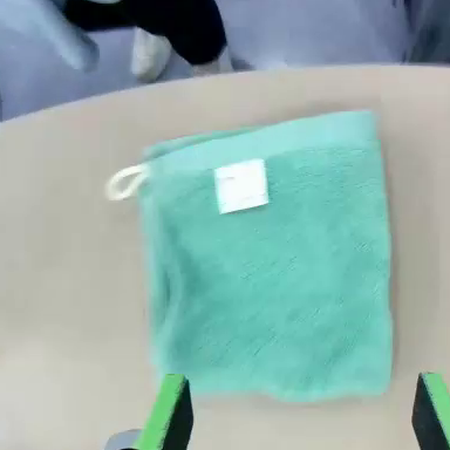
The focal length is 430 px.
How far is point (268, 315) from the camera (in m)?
0.279
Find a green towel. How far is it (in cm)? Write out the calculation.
Pixel: (273, 263)
Edge pixels: (256, 126), (281, 400)
Span in pixels = √((281 − 256)² + (400 − 126)²) = 275 px
Real span ≈ 18.5 cm
Depth = focal length × real span ÷ span in pixels = 430 × 18.5 ÷ 275 = 28.9 cm
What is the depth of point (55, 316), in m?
0.342
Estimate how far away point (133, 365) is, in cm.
33.5
